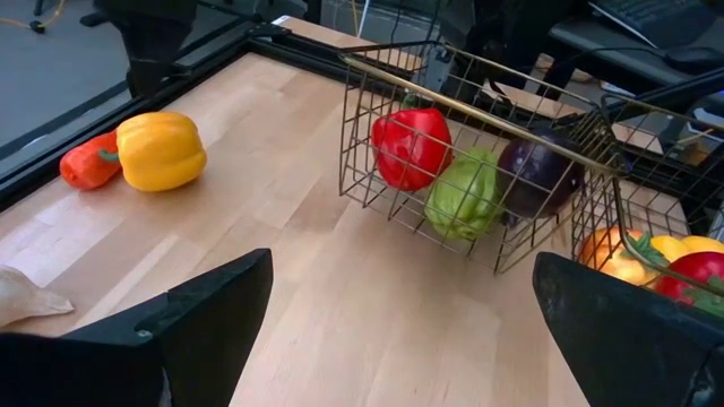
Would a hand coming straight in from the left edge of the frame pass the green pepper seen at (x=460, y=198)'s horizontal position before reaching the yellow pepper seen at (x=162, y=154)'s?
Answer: no
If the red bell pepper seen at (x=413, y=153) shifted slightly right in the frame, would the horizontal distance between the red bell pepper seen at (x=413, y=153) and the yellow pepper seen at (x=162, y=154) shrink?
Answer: no
